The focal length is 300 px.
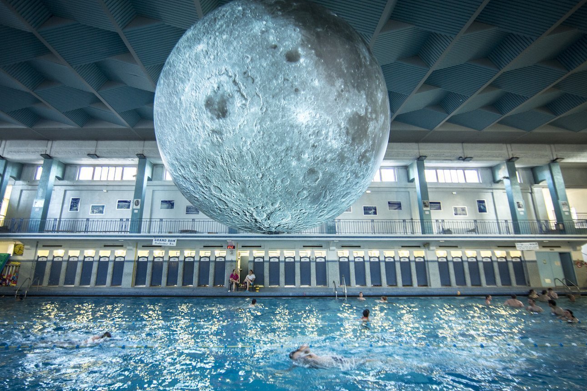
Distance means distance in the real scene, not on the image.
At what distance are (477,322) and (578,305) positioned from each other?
8.08m

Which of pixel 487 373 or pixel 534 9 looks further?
pixel 534 9

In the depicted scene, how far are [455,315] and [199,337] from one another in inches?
375

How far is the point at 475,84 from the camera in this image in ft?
49.8

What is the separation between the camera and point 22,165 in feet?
68.6

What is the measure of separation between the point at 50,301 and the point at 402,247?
20.2 m

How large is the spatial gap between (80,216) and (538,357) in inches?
985

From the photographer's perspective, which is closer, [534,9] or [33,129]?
[534,9]

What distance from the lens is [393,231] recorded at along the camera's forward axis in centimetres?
2173

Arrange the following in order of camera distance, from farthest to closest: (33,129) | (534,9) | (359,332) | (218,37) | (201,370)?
(33,129)
(534,9)
(359,332)
(201,370)
(218,37)

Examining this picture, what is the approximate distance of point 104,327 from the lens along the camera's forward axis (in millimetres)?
8460

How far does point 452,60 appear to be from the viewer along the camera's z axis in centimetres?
1387

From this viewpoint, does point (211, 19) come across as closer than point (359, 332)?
Yes

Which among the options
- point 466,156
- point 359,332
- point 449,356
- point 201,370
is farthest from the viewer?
point 466,156

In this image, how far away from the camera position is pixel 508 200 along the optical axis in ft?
71.6

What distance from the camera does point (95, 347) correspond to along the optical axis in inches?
256

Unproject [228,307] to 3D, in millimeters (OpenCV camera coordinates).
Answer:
(-2910, 4964, 12781)

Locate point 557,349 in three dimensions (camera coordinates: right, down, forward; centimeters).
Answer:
(623, 366, 730)

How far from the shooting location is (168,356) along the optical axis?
20.0ft

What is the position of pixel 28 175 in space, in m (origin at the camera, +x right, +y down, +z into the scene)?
(-19.71, -1.45, 20.89)

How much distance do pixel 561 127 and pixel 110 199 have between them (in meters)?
30.3

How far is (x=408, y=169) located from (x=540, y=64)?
32.3 feet

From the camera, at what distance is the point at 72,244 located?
1850 centimetres
